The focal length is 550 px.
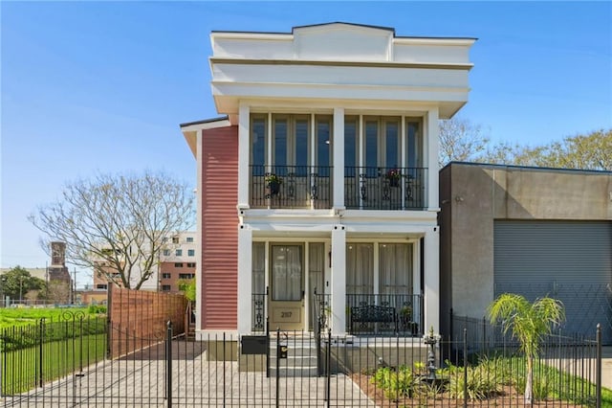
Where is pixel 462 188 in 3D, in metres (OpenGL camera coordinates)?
(4.16, 0.42, -14.74)

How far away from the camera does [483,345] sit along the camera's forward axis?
13062 millimetres

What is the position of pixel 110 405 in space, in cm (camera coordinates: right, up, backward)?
(-343, -353, -972)

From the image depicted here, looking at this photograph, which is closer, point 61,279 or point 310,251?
point 310,251

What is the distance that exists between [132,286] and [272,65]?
96.0 feet

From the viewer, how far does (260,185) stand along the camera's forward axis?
1386cm

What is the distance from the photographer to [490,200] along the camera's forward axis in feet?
48.5

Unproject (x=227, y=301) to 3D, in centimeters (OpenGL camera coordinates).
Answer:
(-205, -252, -1439)

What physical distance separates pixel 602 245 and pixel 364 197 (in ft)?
23.1

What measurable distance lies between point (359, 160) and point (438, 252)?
3.03m

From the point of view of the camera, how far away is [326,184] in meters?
13.9

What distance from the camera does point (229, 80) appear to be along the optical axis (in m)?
13.1

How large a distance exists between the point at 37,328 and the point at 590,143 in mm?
27177

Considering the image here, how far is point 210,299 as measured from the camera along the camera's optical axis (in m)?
14.4

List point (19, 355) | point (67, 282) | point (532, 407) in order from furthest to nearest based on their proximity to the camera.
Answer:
point (67, 282) → point (19, 355) → point (532, 407)

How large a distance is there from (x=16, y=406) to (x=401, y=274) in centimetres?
914

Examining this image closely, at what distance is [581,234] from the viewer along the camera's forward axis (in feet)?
50.5

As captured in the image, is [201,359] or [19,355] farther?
[201,359]

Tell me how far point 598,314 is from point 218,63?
12.1 metres

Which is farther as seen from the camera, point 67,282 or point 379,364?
point 67,282

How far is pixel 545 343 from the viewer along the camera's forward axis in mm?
9789

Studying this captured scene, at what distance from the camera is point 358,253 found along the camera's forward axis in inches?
573

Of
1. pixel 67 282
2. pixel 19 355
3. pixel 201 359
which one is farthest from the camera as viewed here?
pixel 67 282
